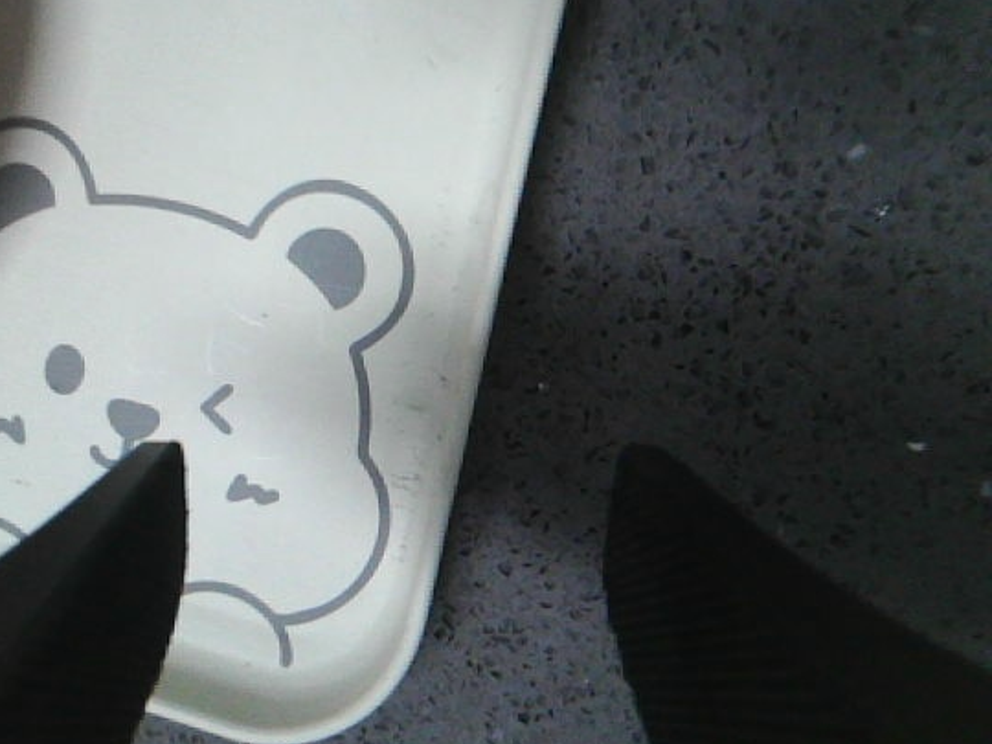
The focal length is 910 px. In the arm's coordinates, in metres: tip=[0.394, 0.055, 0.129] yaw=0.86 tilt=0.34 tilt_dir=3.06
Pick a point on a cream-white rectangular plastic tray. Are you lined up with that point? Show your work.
Cream-white rectangular plastic tray: at (214, 221)
Spot straight below the gripper: (455, 415)
Gap right in the image ≈ -0.053 m
Gap up in the image ≈ 0.036 m
Image right, in the arm's axes = (cos(yaw), sin(yaw)) = (cos(0.86), sin(0.86)) = (0.652, 0.758)
Image up, in the arm's axes = (-sin(yaw), cos(yaw)) = (-0.758, 0.652)
Move = gap right · image right + gap up · image up = -0.053 · (0.652, 0.758) + 0.036 · (-0.758, 0.652) = (-0.062, -0.017) m
Target = tip + move = (0.394, 0.055) + (-0.062, -0.017) = (0.332, 0.038) m
Length of the move = √((-0.062)² + (-0.017)²) = 0.064 m
Lined up (within 0.02 m)? 0.064 ≥ 0.02, so no
